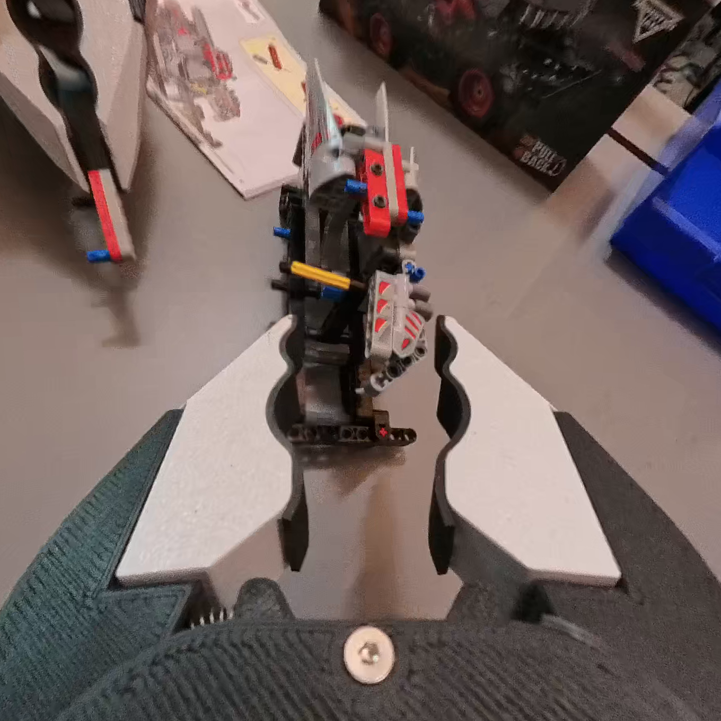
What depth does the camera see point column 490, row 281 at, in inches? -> ~11.5 in
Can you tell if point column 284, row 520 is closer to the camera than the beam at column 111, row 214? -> yes
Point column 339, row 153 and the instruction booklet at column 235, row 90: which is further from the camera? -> the instruction booklet at column 235, row 90
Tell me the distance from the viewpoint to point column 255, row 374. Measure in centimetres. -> ~10.3 cm
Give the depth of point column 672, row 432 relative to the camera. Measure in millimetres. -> ~278 mm
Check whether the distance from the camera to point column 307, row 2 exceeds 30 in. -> no
